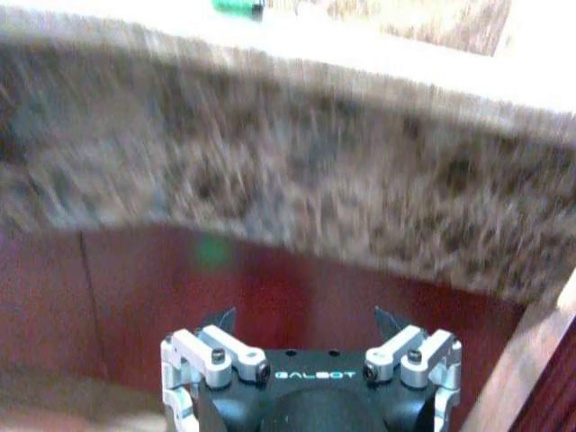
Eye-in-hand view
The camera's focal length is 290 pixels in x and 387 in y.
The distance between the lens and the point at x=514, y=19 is 0.58 meters.
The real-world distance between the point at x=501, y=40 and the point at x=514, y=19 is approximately 0.03 meters.
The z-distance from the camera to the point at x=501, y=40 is 0.61 meters.
